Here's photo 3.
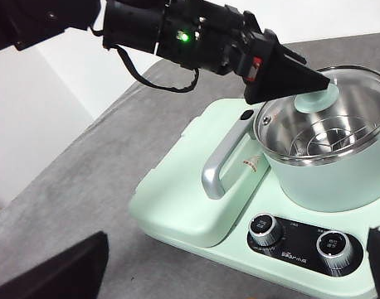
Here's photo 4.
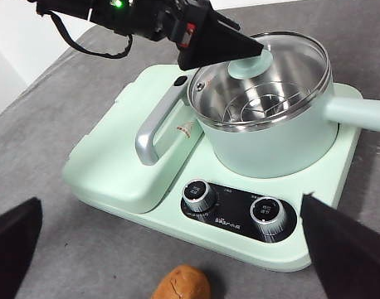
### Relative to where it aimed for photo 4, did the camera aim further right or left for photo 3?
left

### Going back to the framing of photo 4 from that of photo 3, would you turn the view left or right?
right

